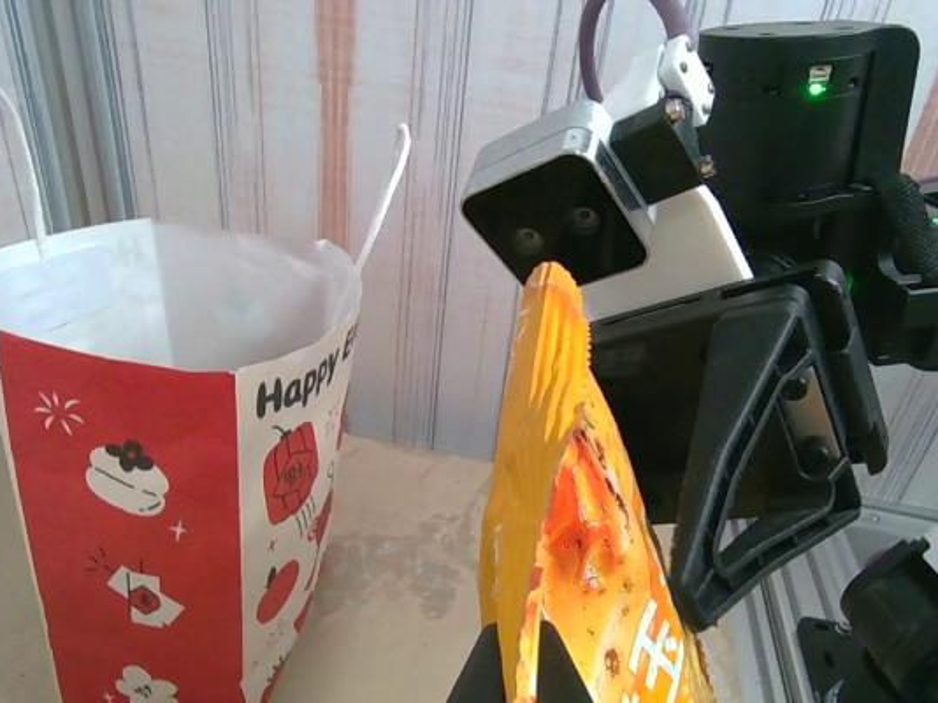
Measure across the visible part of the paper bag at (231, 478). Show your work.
Real span: about 30.3 cm
Edge pixels: (187, 229), (270, 693)
Span in the image = sqrt((270 - 187)^2 + (693 - 229)^2) = 471 px
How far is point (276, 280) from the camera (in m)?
0.47
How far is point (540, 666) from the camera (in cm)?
8.4
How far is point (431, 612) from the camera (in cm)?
53.6
